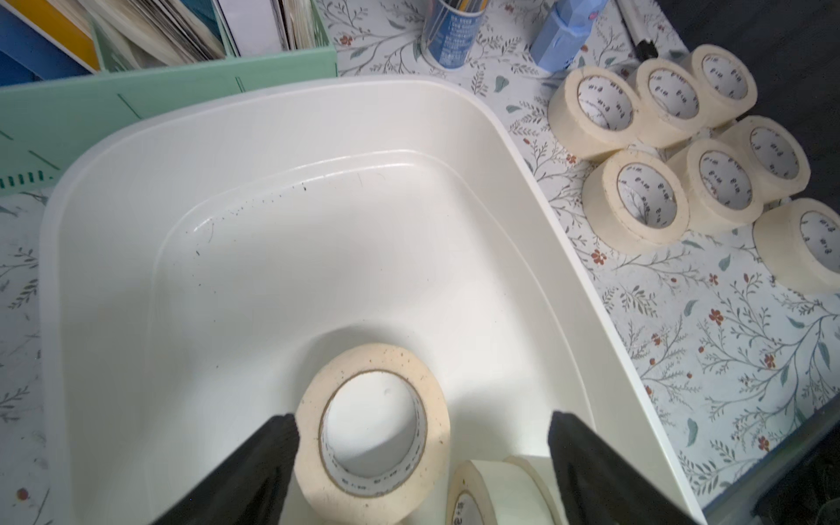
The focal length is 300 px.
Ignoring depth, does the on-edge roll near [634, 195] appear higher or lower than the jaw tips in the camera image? higher
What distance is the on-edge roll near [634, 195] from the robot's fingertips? 42.6 centimetres
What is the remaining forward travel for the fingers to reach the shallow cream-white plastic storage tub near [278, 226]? 20.6 centimetres
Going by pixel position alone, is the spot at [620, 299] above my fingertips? yes
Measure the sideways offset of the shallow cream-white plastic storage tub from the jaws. left 13.6 centimetres
